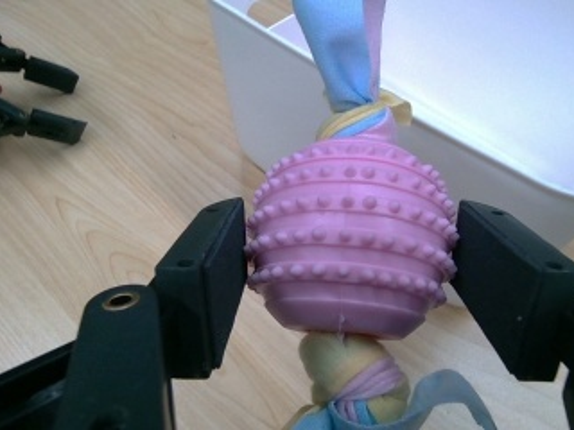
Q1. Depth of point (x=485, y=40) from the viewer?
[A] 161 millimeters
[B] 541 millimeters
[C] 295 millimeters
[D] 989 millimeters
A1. [C] 295 millimeters

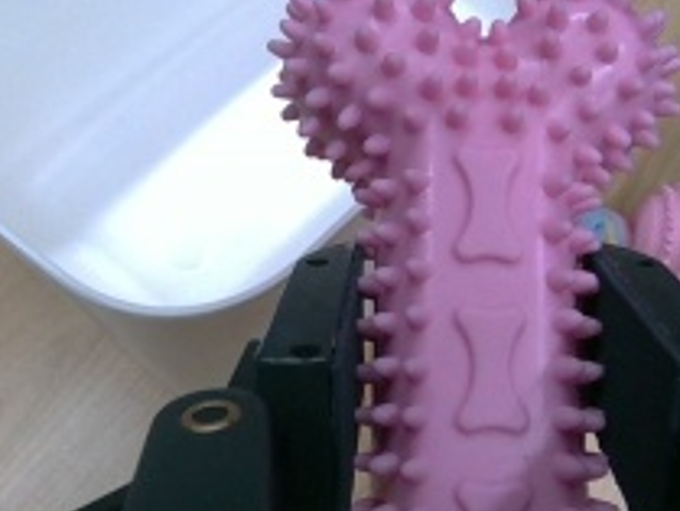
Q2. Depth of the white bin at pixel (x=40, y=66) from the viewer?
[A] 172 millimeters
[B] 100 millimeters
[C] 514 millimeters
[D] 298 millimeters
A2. [D] 298 millimeters

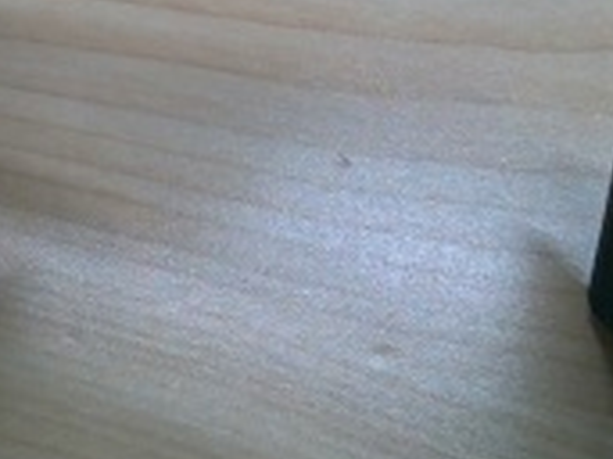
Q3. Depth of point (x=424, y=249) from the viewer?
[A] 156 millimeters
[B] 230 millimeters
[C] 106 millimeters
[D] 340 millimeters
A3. [C] 106 millimeters

